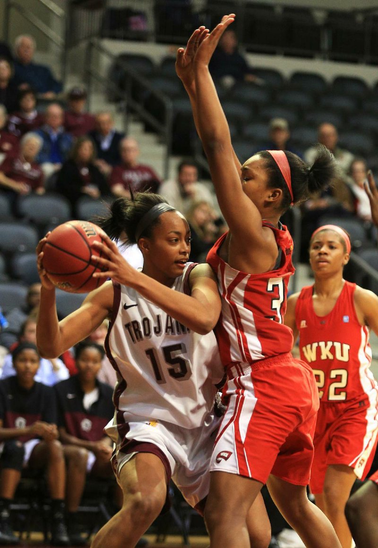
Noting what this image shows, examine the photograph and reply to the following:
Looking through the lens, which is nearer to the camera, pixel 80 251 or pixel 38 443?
pixel 80 251

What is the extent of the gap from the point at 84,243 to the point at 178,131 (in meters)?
15.7

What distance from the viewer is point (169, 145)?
1980 centimetres

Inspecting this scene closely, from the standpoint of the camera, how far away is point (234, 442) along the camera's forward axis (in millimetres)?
6221

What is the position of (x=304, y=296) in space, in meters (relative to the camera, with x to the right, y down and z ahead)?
(0.69, 0.13, 9.35)

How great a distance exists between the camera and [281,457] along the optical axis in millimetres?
6662

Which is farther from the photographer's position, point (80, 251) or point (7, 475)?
point (7, 475)

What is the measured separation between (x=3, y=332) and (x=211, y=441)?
6.83 metres

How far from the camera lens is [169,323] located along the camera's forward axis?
6.67 metres

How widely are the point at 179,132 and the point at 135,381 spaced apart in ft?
49.1

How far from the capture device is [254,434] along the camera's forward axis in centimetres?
624

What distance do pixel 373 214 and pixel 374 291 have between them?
7.89m

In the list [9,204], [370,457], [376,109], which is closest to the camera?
[370,457]

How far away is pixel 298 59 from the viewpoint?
27.0 m

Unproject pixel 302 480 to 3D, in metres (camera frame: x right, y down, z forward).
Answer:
(0.48, 0.87, 6.66)

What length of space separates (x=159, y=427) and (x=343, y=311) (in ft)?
8.85

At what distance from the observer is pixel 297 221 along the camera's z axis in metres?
15.9

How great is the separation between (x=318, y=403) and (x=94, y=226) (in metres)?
1.36

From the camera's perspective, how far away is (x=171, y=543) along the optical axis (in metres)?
12.1

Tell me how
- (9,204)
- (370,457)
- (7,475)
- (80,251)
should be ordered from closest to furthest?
1. (80,251)
2. (370,457)
3. (7,475)
4. (9,204)

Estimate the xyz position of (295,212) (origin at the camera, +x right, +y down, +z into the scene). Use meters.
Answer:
(1.10, -0.64, 16.24)

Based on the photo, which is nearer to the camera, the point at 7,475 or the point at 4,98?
the point at 7,475

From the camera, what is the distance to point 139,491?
6.11m
